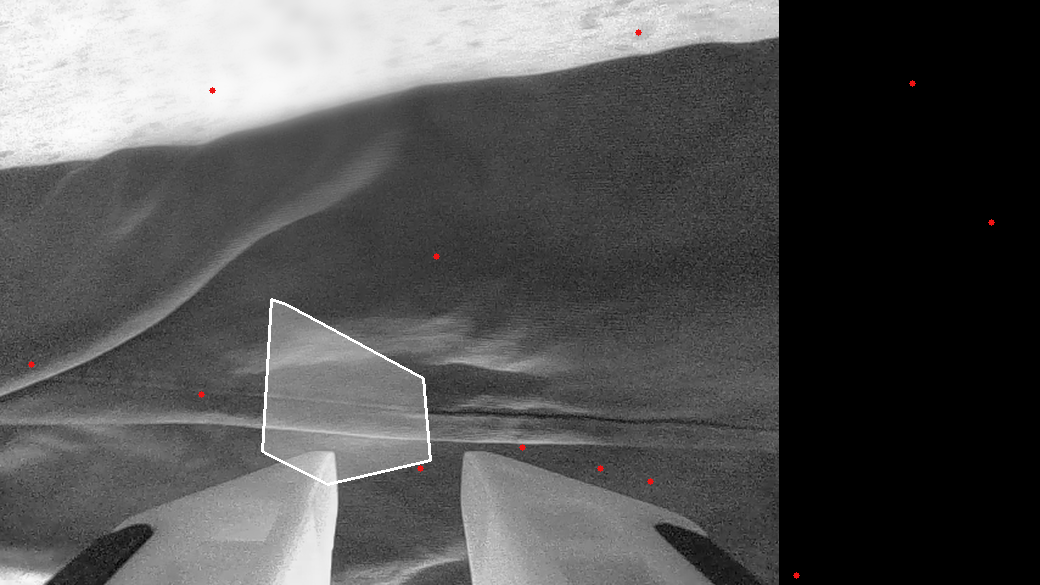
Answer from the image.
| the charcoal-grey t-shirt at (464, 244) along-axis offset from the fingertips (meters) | 0.089 |
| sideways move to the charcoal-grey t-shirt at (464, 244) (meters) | 0.024 right |
